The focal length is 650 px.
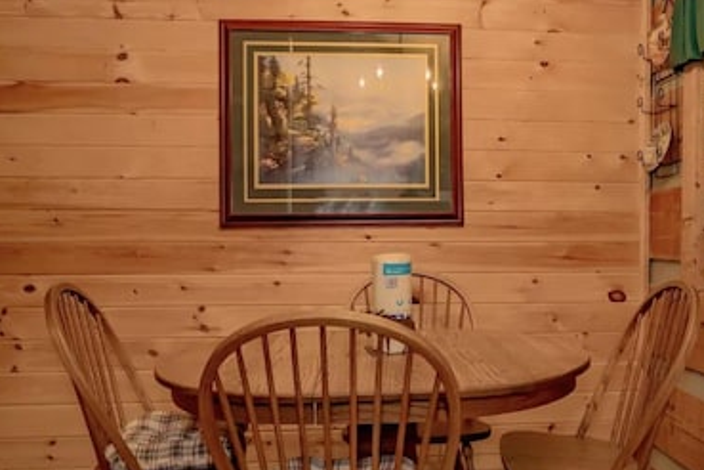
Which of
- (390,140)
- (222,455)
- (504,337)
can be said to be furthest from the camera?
(390,140)

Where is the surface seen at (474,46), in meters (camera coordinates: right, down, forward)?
(0.54, -0.83, 2.79)

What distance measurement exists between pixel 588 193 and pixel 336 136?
1.15m

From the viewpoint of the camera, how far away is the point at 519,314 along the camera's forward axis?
2816mm

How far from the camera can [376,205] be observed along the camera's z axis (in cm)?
281

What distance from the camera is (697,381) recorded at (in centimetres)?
243

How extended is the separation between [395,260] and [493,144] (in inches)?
43.2

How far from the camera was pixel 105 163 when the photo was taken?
9.36 ft

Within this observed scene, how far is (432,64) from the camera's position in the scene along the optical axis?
279 centimetres

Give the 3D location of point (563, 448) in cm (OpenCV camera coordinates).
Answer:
(65, 65, 192)

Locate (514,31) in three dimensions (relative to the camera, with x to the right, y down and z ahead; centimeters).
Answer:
(72, -90, 279)

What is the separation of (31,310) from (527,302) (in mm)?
2111

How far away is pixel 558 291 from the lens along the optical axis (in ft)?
9.26

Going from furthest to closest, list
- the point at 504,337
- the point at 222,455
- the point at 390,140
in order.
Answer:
the point at 390,140 > the point at 504,337 > the point at 222,455

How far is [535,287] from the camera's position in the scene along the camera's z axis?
2819mm

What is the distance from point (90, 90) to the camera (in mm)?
2848

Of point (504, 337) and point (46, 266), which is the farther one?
point (46, 266)

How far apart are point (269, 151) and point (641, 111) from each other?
5.47ft

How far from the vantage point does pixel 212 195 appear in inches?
112

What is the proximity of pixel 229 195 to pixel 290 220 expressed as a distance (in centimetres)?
28

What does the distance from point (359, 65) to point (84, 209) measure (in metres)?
1.31
